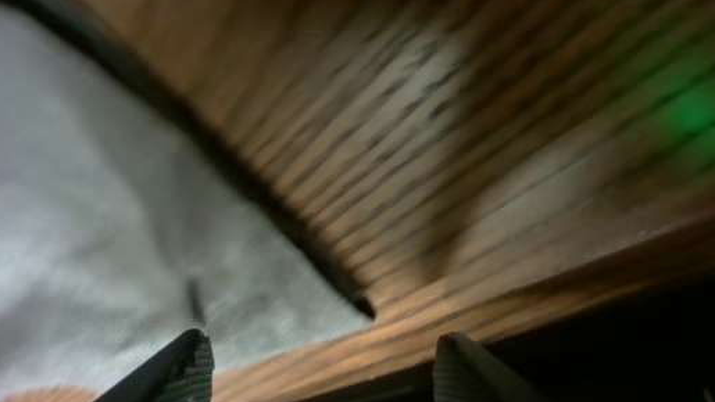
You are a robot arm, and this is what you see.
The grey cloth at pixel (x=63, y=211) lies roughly 60 mm from the fingertips.
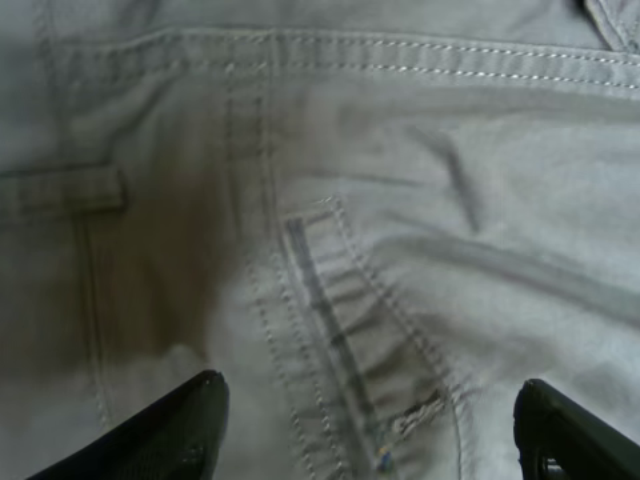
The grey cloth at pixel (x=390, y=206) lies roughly 67 mm from the fingertips.
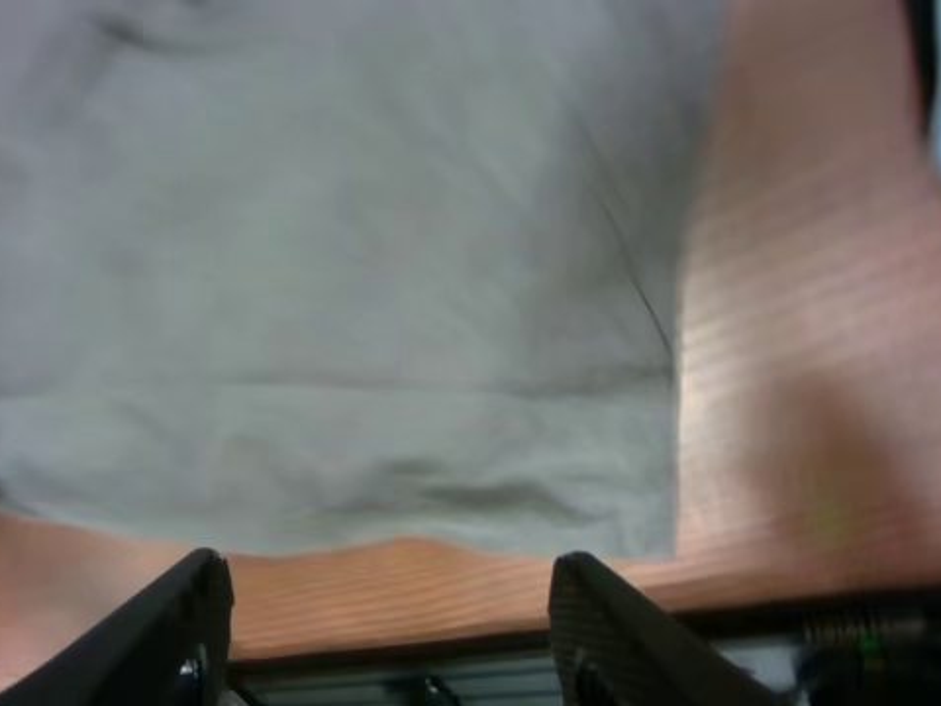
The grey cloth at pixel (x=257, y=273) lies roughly 237 mm from the fingertips.
